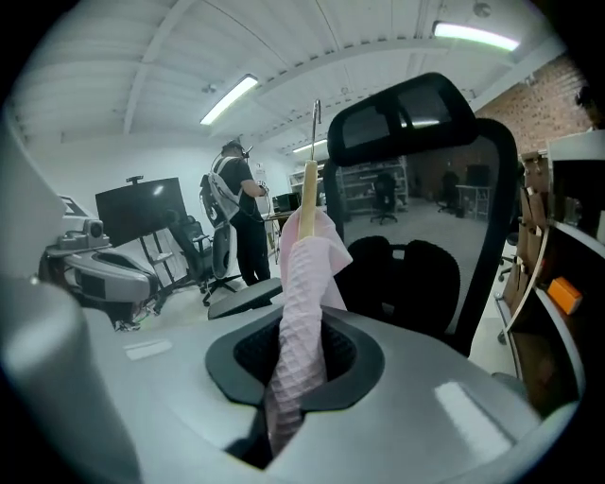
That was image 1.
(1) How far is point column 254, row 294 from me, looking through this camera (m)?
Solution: Close to 0.38 metres.
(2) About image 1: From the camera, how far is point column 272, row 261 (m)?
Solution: It's 2.40 metres away.
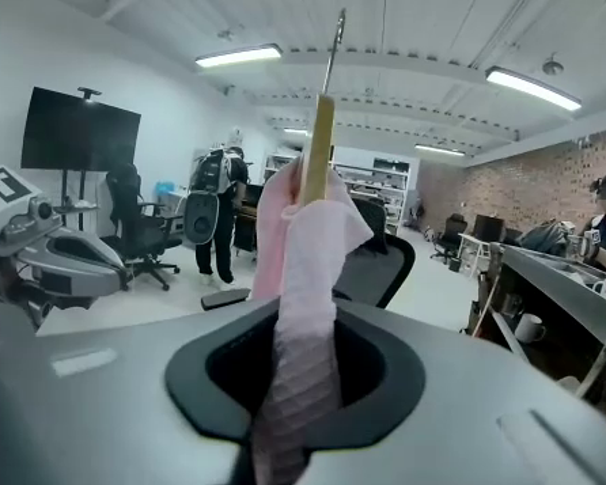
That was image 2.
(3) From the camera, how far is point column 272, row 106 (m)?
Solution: I'd estimate 3.64 metres.
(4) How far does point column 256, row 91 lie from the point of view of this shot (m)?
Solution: Close to 3.40 metres.
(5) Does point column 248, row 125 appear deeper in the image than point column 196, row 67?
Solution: Yes.
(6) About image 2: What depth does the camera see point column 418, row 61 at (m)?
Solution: Its depth is about 1.57 metres.
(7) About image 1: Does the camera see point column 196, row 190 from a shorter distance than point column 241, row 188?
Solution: No.
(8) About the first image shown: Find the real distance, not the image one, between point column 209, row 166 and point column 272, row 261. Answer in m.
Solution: It's about 2.44 metres.
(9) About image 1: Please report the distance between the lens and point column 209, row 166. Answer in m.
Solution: Approximately 2.56 metres.
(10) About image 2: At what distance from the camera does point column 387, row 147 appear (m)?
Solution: Maybe 4.10 metres.
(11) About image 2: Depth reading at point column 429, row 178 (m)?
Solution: That's 4.26 metres.
